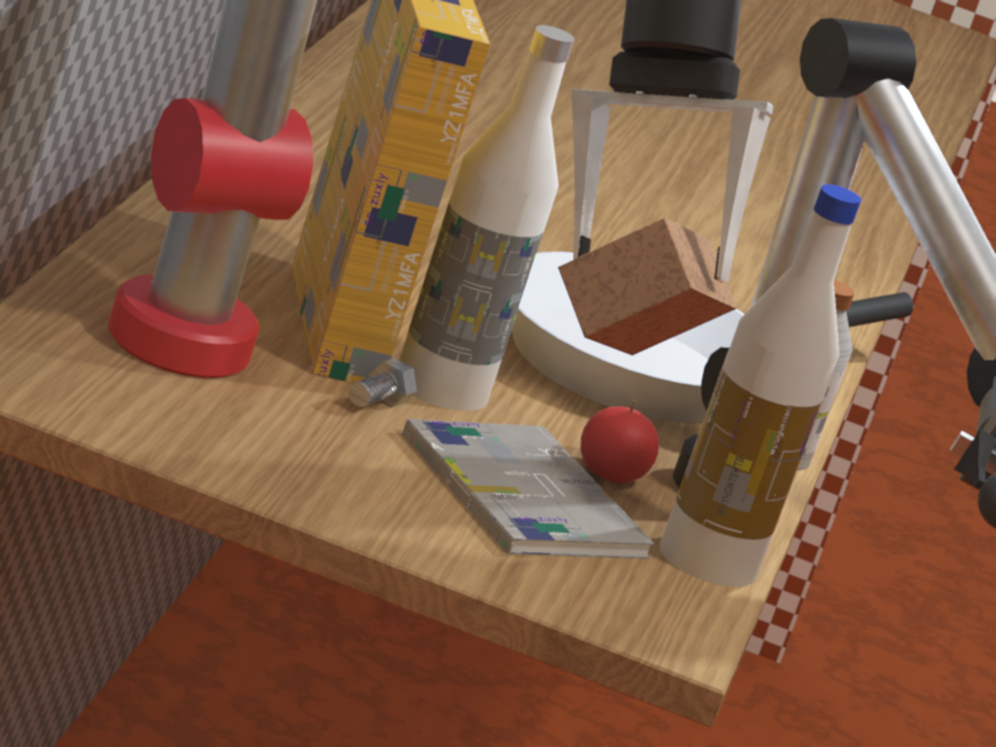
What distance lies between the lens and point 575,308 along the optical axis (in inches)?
83.08

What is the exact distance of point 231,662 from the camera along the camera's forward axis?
13.459 ft

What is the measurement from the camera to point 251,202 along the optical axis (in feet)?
8.506

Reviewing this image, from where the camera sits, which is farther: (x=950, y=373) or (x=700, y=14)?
(x=950, y=373)

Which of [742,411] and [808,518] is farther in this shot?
[808,518]

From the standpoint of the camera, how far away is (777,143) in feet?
11.747

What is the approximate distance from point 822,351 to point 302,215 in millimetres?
641

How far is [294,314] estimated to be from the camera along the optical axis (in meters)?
2.796

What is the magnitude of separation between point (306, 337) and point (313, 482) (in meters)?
0.254

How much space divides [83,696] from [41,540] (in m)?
0.518

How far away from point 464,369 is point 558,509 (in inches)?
6.99

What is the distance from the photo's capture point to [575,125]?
215.8cm

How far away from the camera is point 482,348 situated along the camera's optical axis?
2702 millimetres

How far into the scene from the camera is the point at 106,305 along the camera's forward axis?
270.1cm

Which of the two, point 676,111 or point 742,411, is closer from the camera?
point 742,411

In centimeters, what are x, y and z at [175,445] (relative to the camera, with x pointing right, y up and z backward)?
(-23.0, -5.2, -251.2)

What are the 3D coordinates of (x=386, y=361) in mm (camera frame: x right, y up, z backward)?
(-85, 9, -2684)
